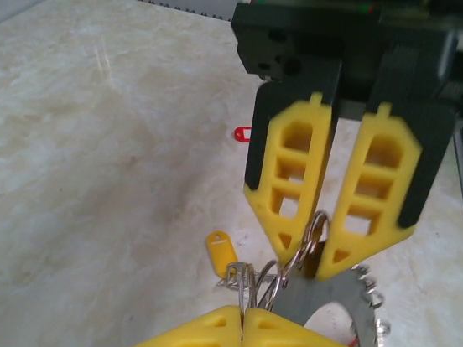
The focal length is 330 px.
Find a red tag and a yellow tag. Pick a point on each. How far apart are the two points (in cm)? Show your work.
Red tag: pixel (241, 133), depth: about 39.7 cm
Yellow tag: pixel (220, 246), depth: about 30.0 cm
Difference across the image: about 12.5 cm
Depth difference = 39.7 - 30.0 = 9.7 cm
Distance = sqrt(difference across the image^2 + depth difference^2) = sqrt(12.5^2 + 9.7^2) = 15.8 cm
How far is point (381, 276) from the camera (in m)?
0.30
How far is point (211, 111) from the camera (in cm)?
42.6
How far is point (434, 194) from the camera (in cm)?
36.7
